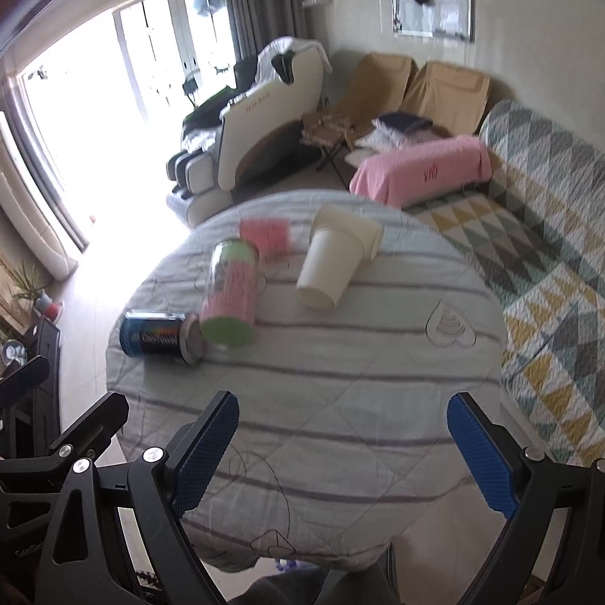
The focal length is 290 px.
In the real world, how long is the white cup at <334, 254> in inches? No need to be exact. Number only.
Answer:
4
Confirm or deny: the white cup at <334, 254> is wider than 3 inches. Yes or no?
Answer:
no
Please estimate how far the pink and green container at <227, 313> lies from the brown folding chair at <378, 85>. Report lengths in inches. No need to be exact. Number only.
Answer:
76
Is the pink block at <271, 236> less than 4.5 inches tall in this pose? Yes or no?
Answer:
yes
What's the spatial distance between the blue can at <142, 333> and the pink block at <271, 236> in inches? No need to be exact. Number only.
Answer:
8
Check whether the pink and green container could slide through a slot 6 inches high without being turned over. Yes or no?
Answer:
yes
